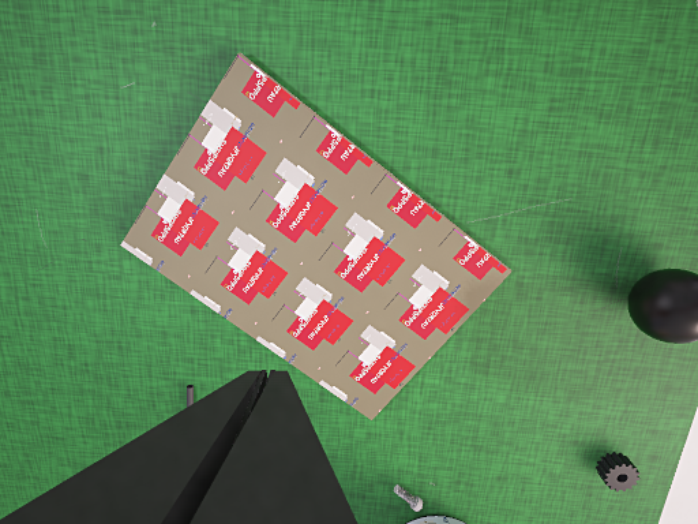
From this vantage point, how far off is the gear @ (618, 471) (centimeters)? 27.7 cm
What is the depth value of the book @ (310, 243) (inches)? 9.7 in
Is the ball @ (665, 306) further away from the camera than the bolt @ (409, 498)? no
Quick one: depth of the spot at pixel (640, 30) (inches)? 8.5 in
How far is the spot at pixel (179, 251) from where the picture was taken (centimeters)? 25.2 cm
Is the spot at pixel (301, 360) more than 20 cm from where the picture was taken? yes
